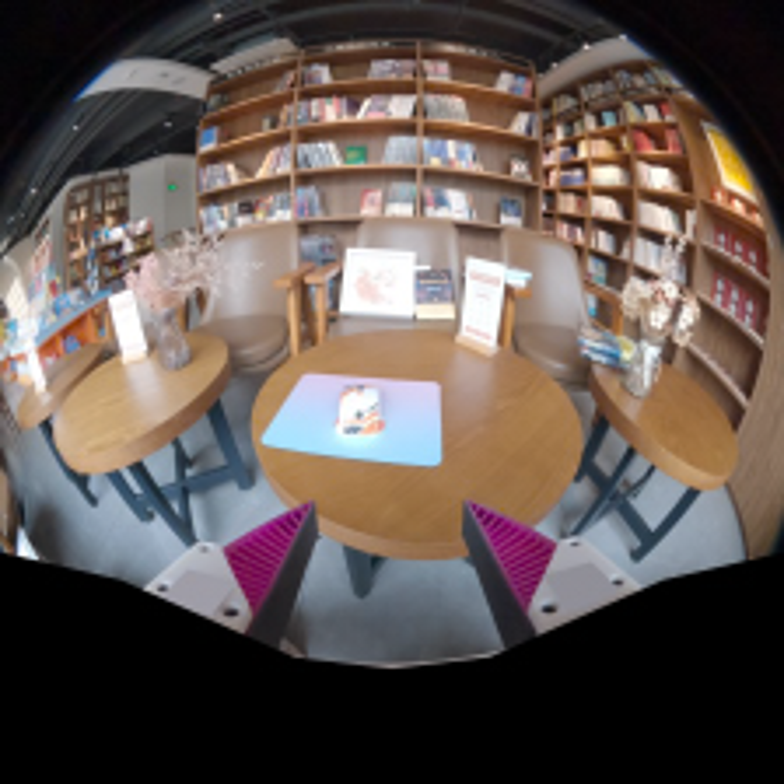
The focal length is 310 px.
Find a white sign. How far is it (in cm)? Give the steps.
Location: (376, 281)
Opposite edges: (344, 283), (411, 283)
Size in pixels = 411 - 344 = 67 px
Real size ≈ 26.4 cm
Depth = focal length * real size / size in pixels = 310 * 26.4 / 67 = 122.1 cm
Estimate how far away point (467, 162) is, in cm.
154.9
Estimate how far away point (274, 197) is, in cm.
173.9
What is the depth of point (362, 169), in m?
1.68
